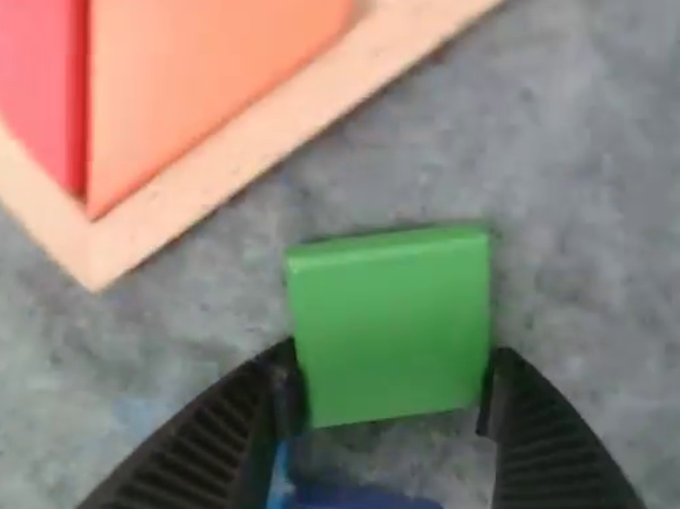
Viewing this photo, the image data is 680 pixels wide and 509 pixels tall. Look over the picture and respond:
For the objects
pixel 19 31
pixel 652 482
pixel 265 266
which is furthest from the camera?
pixel 652 482

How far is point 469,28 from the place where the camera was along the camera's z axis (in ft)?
0.326

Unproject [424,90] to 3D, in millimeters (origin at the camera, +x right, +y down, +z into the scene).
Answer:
(14, -28, 102)

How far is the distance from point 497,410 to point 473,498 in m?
0.037

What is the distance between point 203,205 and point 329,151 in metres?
0.024

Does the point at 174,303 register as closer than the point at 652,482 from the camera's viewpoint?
Yes

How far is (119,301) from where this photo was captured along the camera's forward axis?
0.112 metres

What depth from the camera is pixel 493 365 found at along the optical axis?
111 millimetres

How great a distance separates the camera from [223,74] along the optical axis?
0.296 ft

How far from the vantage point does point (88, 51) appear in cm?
8.8

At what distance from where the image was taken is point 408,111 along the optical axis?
10.4 centimetres

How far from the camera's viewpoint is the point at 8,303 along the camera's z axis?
0.365ft

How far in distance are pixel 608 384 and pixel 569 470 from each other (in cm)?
4.0

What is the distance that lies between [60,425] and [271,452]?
46 mm

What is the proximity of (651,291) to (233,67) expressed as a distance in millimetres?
88

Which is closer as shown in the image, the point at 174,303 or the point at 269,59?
the point at 269,59

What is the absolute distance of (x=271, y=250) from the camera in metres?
0.111

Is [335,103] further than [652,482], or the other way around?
[652,482]

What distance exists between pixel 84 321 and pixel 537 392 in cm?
8.3

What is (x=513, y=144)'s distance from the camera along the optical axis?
4.19 inches

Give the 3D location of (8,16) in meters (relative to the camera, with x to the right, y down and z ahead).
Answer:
(-0.046, -0.033, 0.085)

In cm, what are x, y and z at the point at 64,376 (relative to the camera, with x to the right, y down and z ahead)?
(-5.3, 2.3, 11.7)

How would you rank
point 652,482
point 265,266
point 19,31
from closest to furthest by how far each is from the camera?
point 19,31 → point 265,266 → point 652,482
